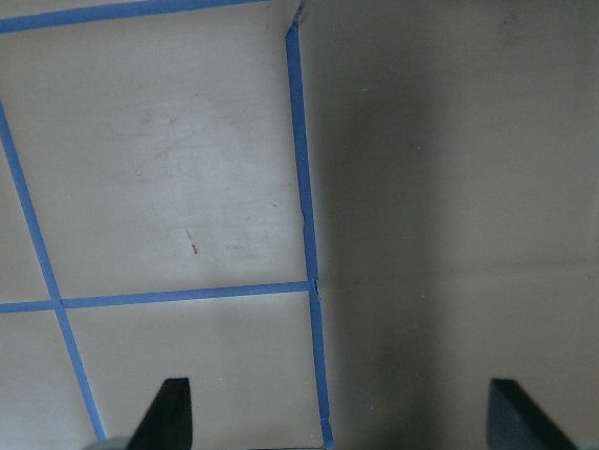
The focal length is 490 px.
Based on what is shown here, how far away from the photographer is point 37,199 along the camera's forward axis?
41.1 cm

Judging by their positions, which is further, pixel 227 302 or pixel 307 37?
pixel 227 302

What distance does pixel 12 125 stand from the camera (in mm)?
389

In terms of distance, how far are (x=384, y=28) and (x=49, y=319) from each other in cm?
39.0

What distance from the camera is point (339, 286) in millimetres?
435

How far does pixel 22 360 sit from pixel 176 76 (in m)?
0.32

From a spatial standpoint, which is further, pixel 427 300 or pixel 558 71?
pixel 427 300

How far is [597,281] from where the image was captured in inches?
16.82

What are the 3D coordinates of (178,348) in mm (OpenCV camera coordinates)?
(-116, 119, 462)

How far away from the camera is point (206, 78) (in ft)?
1.23

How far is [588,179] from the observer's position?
15.60 inches

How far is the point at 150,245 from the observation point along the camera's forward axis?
16.69 inches

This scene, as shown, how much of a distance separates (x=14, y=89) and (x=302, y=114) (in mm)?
227

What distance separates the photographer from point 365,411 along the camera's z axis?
19.02 inches

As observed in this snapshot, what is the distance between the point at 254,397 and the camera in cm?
47.9

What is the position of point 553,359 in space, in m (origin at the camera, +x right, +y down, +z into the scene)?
(0.237, 0.125, 0.456)

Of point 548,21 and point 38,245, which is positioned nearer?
point 548,21

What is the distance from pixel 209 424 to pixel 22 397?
19.4cm

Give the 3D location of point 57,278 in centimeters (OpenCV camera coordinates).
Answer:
(-22.1, 4.9, 43.8)

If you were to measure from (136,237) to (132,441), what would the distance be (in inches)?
12.91

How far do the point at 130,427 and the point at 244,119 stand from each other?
34.2cm
